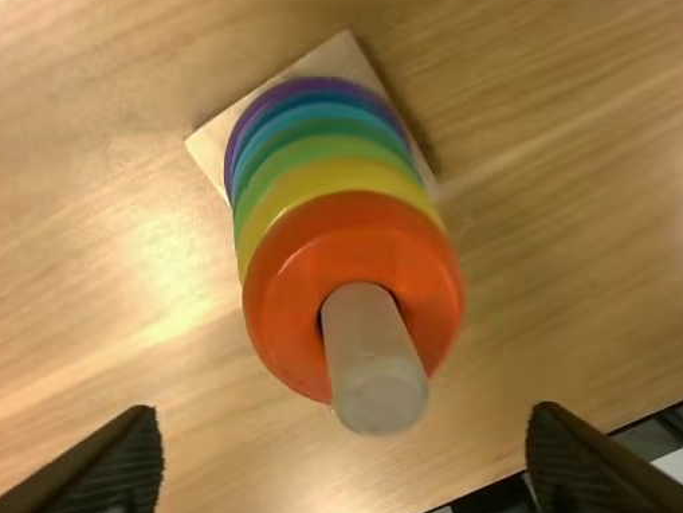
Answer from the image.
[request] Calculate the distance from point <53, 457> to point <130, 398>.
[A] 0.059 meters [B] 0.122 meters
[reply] A
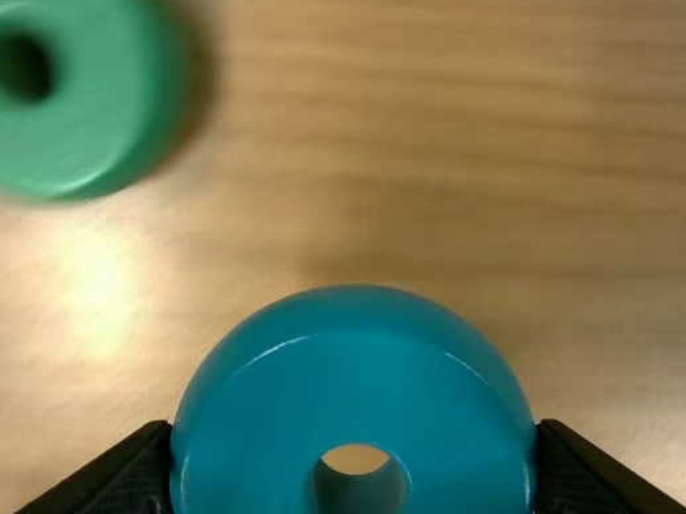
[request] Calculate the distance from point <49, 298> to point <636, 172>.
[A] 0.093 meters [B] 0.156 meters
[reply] B
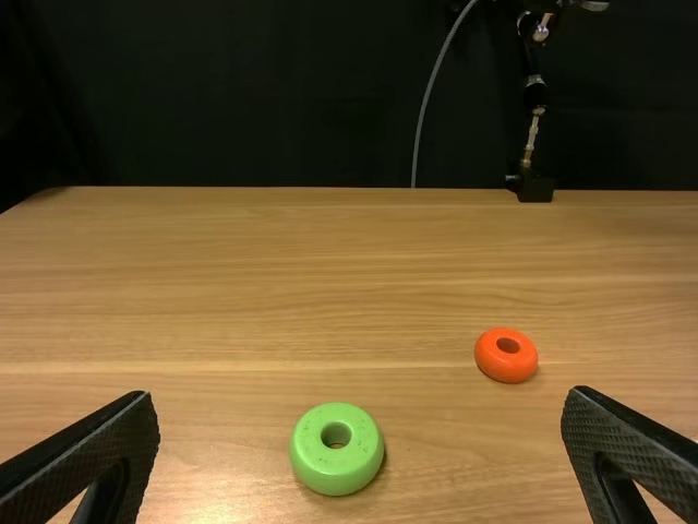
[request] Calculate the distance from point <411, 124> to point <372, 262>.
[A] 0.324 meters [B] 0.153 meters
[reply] A
